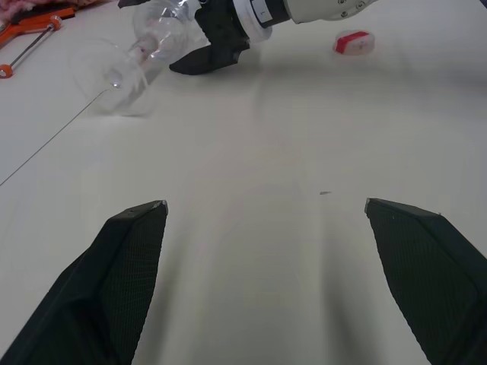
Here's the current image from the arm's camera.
### Could you tell me how long the small red cap is in the real world?
41 millimeters.

### From this vantage point, how far off is the small red cap?
303 millimeters.

